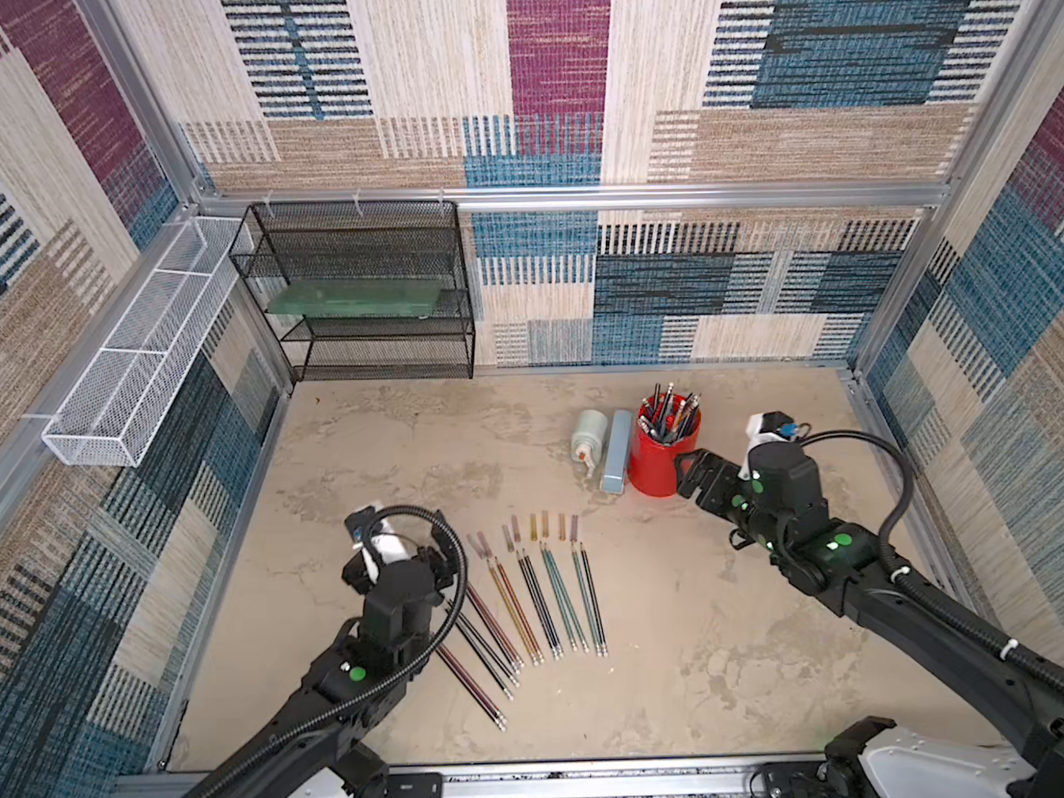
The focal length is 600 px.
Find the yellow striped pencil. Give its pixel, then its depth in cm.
(535, 657), 86.2 cm
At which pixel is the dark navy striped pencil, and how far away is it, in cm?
(557, 652), 87.0 cm
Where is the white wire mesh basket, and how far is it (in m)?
(110, 417), 0.713 m
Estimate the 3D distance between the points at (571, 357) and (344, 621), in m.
0.765
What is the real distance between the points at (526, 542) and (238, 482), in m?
0.546
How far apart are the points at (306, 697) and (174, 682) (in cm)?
49.2
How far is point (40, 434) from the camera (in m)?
0.633
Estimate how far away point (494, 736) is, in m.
0.806
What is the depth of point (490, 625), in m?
0.892
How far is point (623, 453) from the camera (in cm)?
102.7
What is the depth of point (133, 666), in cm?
80.7
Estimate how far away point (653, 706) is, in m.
0.825
